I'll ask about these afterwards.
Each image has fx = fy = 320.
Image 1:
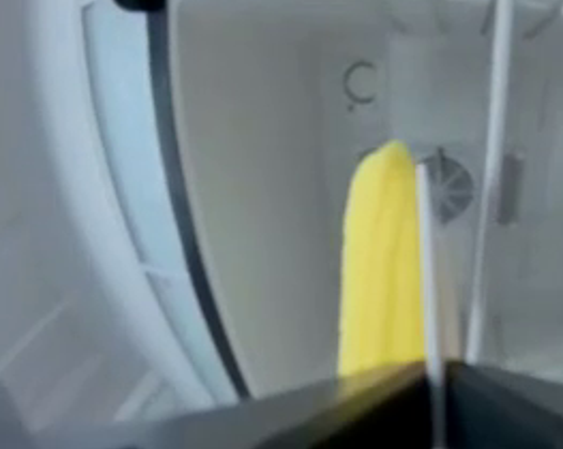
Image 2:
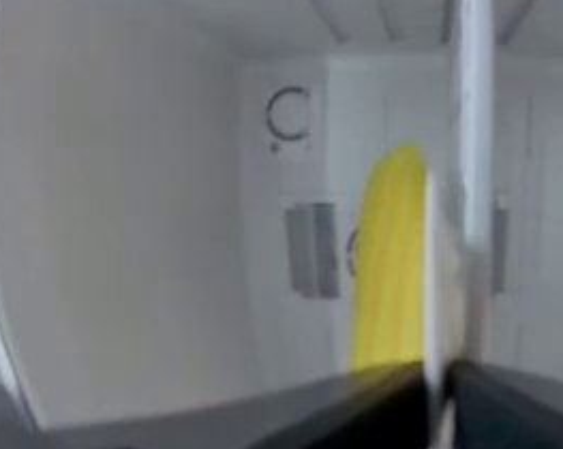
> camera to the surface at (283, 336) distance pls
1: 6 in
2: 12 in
2
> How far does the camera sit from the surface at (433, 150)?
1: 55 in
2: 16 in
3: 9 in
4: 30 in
3
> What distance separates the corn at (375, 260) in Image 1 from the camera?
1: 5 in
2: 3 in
1
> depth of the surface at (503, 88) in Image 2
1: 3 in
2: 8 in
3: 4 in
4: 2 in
2
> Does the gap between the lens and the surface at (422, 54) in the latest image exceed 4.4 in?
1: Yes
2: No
1
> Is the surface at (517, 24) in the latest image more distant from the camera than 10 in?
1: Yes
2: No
2
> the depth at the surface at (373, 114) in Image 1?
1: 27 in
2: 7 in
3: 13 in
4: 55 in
3
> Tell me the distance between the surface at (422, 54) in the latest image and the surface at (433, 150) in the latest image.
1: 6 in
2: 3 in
2
